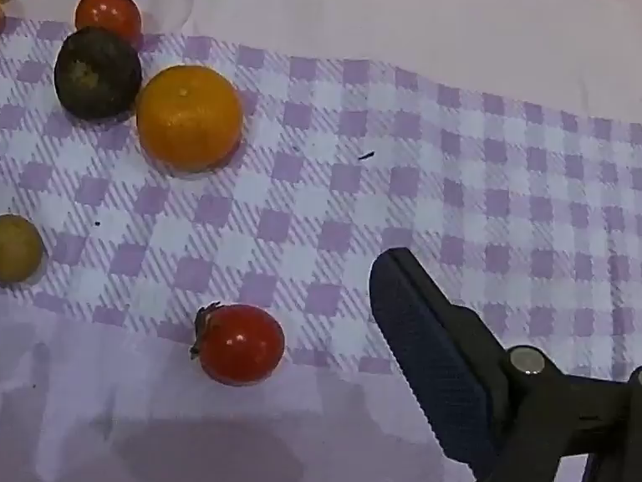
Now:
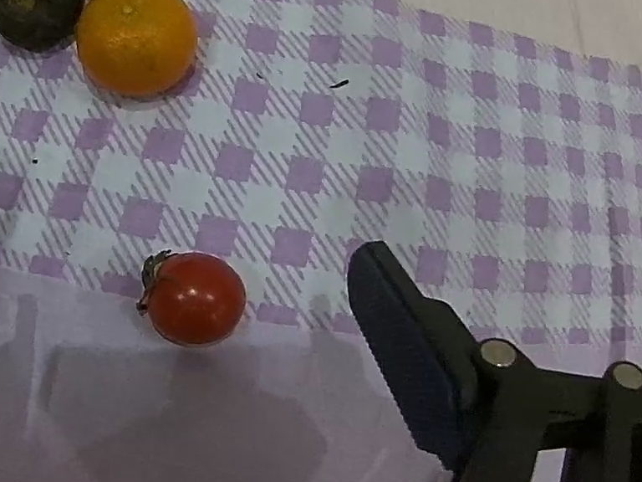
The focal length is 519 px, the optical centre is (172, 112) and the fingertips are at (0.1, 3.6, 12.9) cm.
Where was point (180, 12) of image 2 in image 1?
[228, 94]
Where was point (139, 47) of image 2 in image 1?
[193, 125]
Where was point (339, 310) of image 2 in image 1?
[364, 354]
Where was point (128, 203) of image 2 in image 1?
[181, 262]
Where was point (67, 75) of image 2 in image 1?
[125, 147]
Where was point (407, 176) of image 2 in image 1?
[425, 236]
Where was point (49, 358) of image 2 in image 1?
[109, 394]
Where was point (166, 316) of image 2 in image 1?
[216, 359]
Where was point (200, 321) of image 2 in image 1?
[245, 363]
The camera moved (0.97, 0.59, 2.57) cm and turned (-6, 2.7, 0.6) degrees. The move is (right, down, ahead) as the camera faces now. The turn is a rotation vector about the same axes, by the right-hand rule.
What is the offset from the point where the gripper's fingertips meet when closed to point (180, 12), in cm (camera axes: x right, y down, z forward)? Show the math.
Match in image 1: (228, 94)
Lens distortion: small
Without the rotation = (228, 94) rotated by (6, -2.7, -0.6) degrees = (203, 39)
Parallax in y = 39 − 12 = 27 px
Pixels from centre = 39 − 112 = -73 px
Depth = (focal length × move down − pixels from centre × move ahead) ÷ parallax = (519 × 0.59 − (-73) × 2.57) ÷ 27 = (306.21 − (-187.61)) ÷ 27 = 493.82 ÷ 27 = 18.3 cm
Right of the camera = (x − centre x) × depth ÷ focal length = (180 − 172) × 18.3 ÷ 519 = 0.3 cm
Down from the camera = (y − centre y) × depth ÷ focal length = (12 − 112) × 18.3 ÷ 519 = -3.5 cm
Offset = (right, down, depth) − fingertips = (0.3, -3.5, 18.3) − (0.1, 3.6, 12.9) = (0.2, -7.1, 5.4) cm
Is that point where the fingertips would close? no
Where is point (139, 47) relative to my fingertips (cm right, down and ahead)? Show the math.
Match in image 1: (193, 125)
Lens distortion: small
Without the rotation = (193, 125) rotated by (6, -2.7, -0.6) degrees = (168, 70)
Parallax in x = 168 − 139 = 29 px
Pixels from centre = 168 − 172 = -4 px
Depth = (focal length × move right − pixels from centre × move ahead) ÷ parallax = (519 × 0.97 − (-4) × 2.57) ÷ 29 = (503.43 − (-10.28)) ÷ 29 = 513.71 ÷ 29 = 17.7 cm
Right of the camera = (x − centre x) × depth ÷ focal length = (139 − 172) × 17.7 ÷ 519 = -1.1 cm
Down from the camera = (y − centre y) × depth ÷ focal length = (47 − 112) × 17.7 ÷ 519 = -2.2 cm
Offset = (right, down, depth) − fingertips = (-1.1, -2.2, 17.7) − (0.1, 3.6, 12.9) = (-1.2, -5.8, 4.8) cm
Is that point where the fingertips would close? no
